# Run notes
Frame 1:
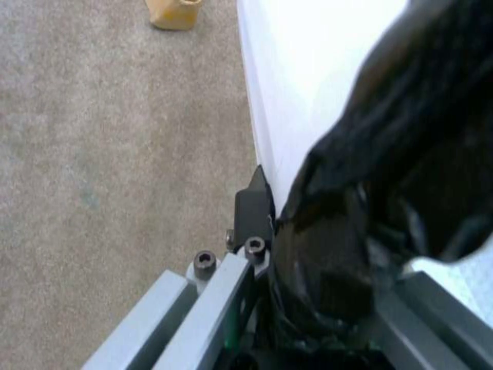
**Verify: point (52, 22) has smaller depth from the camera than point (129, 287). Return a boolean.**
False

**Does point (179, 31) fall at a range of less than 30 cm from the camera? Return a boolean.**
False

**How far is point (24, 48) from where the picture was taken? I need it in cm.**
Approx. 40.1 cm

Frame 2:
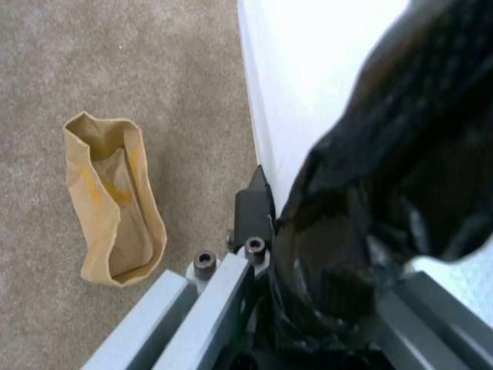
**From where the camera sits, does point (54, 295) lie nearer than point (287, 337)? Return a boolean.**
False

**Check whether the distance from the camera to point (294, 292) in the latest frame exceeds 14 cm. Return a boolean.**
False

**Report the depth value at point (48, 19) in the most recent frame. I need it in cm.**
Approx. 40.0 cm

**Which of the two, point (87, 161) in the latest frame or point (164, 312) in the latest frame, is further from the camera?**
Point (87, 161) in the latest frame

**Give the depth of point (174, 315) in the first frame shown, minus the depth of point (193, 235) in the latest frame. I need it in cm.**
-31.3 cm

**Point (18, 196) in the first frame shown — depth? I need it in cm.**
Approx. 34.3 cm

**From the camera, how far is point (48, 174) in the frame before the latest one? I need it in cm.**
Approx. 36.4 cm

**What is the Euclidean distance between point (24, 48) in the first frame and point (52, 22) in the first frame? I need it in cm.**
Approx. 6.0 cm

